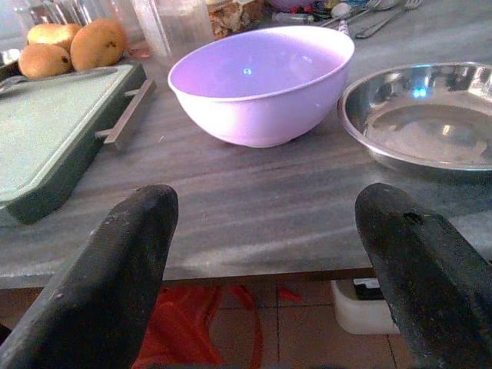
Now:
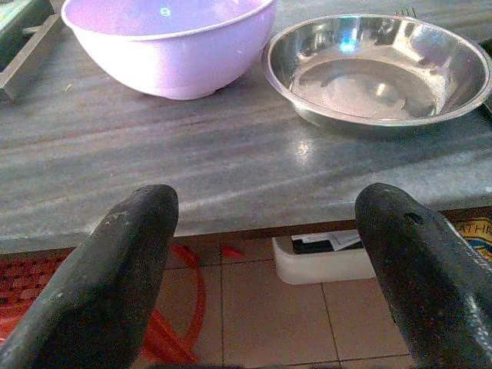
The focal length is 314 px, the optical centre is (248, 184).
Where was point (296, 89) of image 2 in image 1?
[370, 135]
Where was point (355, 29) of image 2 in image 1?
[427, 77]
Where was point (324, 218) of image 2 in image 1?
hidden
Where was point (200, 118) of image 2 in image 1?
[279, 163]
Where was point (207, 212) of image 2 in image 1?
[294, 252]
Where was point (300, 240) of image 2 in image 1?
[363, 284]
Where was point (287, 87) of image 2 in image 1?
[362, 133]
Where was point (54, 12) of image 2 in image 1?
[146, 77]
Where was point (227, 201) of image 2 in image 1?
[312, 241]
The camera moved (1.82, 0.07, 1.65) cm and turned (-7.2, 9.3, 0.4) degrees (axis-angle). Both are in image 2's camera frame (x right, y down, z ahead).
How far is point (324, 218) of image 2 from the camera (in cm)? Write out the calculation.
Match in image 1: hidden, so can't triangulate
Depth by eye ≈ 16.5 cm
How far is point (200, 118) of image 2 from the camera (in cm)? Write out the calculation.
Match in image 1: (279, 163)
Lens distortion: small
With the camera's turn undone = (279, 163) rotated by (7.2, -9.3, -0.4) degrees = (228, 123)
Disparity in x = 228 - 200 = 28 px
Pixels from centre = 228 - 248 = -20 px
Depth = (focal length * move right - pixels from centre * move ahead) / disparity = (314 * 1.82 - (-20) * 1.65) / 28 = (571.48 - (-33)) / 28 = 604.48 / 28 = 21.6 cm
